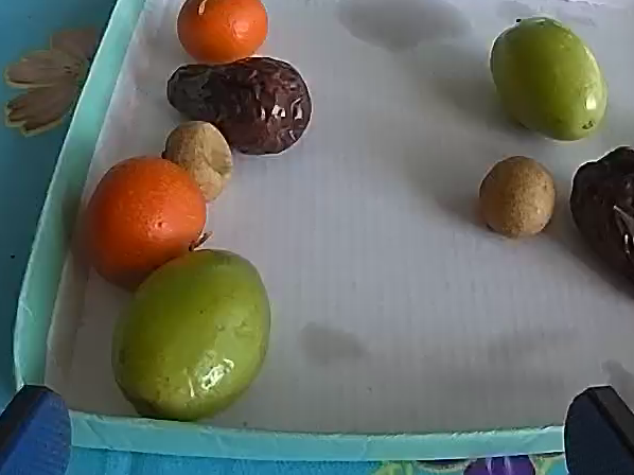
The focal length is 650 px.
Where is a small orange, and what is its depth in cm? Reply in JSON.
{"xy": [224, 22], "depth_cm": 24.2}
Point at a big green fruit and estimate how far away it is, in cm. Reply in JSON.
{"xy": [195, 329], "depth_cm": 15.5}
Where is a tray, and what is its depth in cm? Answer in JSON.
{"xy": [424, 334], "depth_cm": 19.1}
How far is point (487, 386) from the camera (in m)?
0.182
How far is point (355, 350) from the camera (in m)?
0.188
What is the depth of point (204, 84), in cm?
22.2
